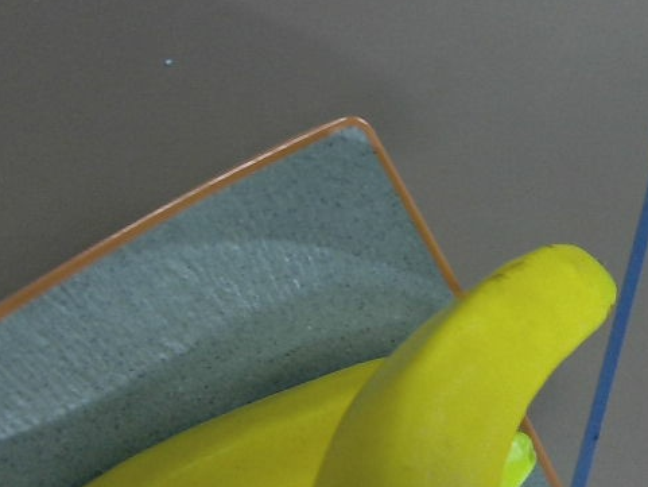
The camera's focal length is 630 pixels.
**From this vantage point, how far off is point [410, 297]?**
239 mm

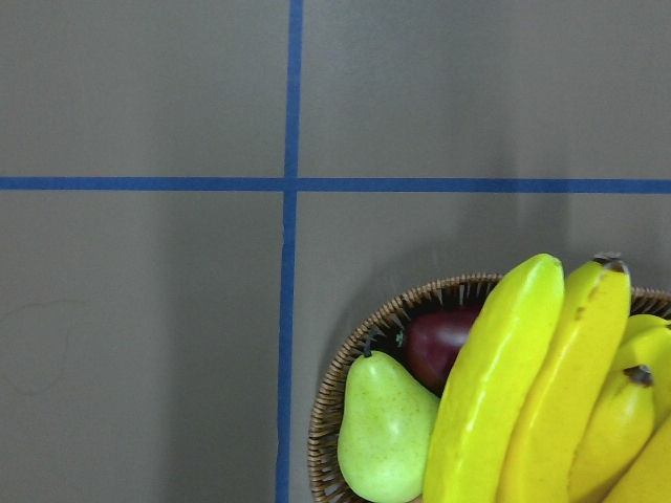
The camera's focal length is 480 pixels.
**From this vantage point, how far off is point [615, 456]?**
260 mm

